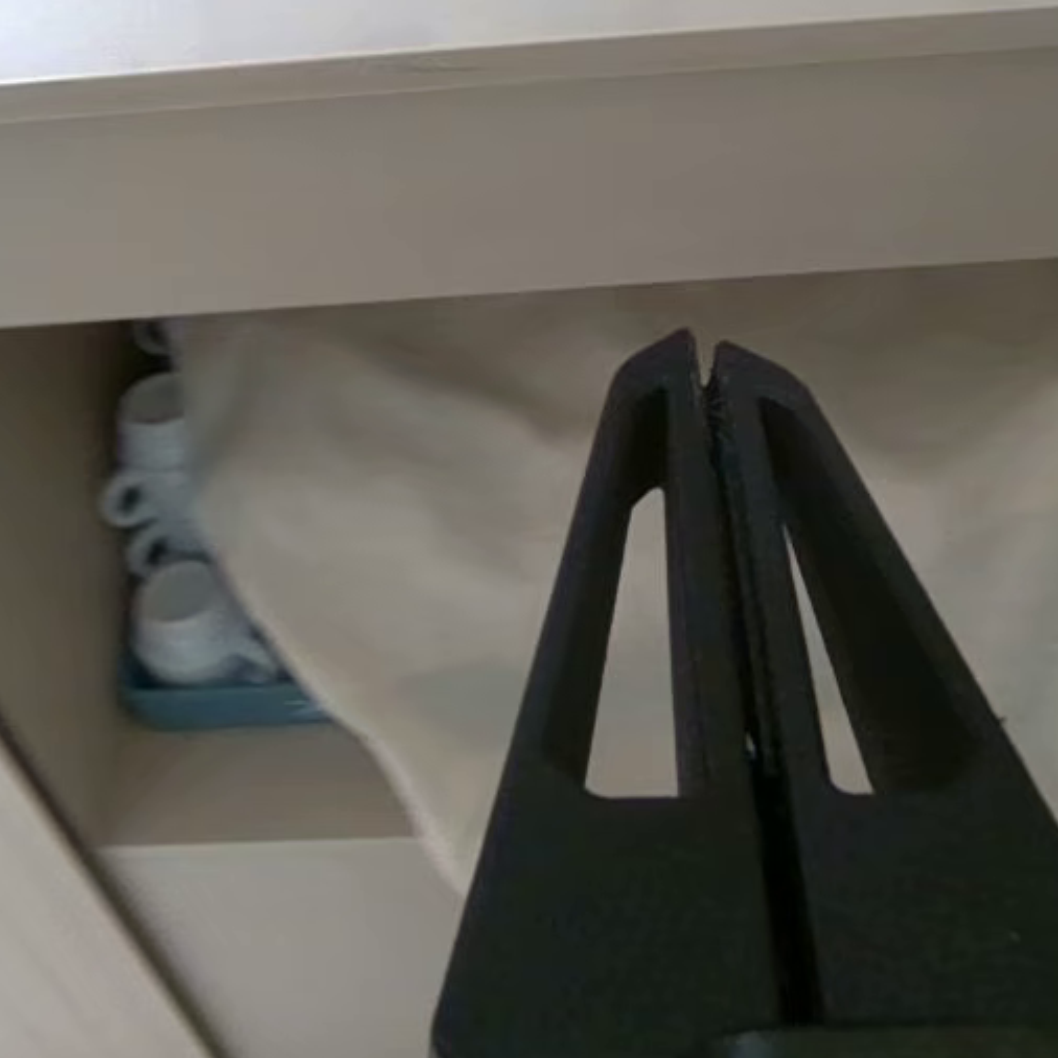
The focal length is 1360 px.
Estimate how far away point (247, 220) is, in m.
0.493
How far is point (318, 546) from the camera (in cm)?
76.8
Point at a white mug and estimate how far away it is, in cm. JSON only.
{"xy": [199, 649], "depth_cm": 82.3}
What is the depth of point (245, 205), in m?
0.488
